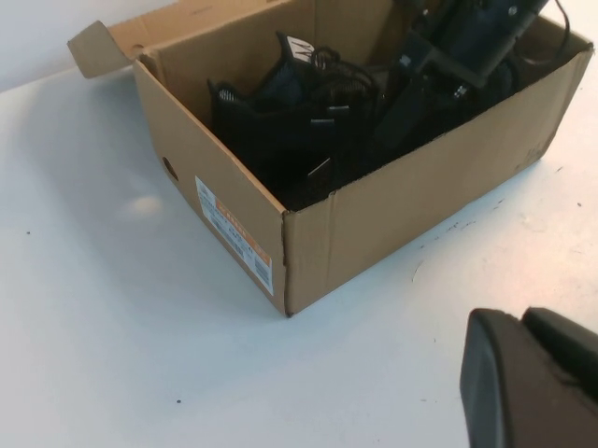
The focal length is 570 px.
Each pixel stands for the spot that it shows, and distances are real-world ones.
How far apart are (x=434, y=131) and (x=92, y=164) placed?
0.331m

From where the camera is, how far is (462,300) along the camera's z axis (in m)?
0.462

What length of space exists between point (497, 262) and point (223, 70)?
0.979ft

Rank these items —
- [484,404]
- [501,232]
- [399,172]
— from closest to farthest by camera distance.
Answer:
[484,404]
[399,172]
[501,232]

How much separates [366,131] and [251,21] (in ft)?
0.470

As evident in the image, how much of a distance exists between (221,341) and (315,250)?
108 millimetres

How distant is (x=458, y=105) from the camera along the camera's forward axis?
445 millimetres

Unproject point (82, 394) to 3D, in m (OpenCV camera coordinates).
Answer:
(-0.153, 0.114, 0.411)

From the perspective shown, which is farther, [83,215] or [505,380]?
[83,215]

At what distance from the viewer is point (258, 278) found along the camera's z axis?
17.86 inches

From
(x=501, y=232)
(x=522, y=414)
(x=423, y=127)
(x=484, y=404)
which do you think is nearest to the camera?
(x=522, y=414)

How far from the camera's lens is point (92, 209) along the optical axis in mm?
526

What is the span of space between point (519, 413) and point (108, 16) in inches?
27.85

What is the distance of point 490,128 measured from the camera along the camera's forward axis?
0.440 metres

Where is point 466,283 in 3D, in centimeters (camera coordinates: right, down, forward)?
(14.2, 3.9, 47.3)

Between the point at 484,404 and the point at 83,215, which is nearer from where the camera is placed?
the point at 484,404

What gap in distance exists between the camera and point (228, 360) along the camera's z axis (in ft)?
1.403

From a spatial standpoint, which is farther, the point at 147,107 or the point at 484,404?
the point at 147,107

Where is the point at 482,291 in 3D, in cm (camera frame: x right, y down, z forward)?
(15.3, 4.5, 46.7)

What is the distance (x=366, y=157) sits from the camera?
18.79 inches

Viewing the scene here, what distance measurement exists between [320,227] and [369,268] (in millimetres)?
117

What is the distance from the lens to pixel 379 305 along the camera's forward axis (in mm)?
459

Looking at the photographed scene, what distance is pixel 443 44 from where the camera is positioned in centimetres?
41.3
